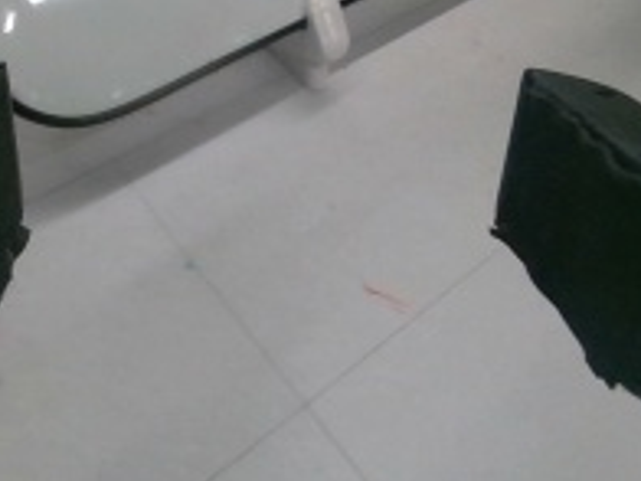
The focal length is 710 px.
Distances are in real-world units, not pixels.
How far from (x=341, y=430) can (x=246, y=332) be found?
3.6cm

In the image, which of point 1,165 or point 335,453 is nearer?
point 1,165

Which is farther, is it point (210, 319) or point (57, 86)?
point (210, 319)

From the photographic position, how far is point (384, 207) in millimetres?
233

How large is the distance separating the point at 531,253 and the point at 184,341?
4.28 inches

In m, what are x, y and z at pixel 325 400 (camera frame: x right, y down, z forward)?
(0.001, 0.042, 0.195)

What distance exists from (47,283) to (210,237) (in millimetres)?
49

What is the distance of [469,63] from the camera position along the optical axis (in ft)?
0.914

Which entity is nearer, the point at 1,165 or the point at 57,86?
the point at 1,165

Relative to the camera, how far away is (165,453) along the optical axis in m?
0.176

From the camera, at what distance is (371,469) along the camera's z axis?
189 millimetres

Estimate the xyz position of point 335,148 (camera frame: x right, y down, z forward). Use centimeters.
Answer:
(0.4, -3.1, 23.9)

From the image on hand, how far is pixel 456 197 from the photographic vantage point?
0.242 metres

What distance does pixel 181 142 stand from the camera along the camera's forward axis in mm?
224

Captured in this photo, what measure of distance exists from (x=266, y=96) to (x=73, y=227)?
8.3 cm

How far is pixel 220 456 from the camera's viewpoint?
180 millimetres

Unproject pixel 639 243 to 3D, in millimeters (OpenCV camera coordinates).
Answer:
(37, 0, 90)

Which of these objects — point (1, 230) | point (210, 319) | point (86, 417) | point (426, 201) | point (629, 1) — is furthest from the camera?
point (629, 1)

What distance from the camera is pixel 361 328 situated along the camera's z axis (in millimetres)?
208

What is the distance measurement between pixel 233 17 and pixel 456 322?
0.367ft

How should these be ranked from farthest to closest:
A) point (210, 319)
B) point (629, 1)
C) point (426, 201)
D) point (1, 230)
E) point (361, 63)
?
point (629, 1) → point (361, 63) → point (426, 201) → point (210, 319) → point (1, 230)

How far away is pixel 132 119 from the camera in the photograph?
22.4cm

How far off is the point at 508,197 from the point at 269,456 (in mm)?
100
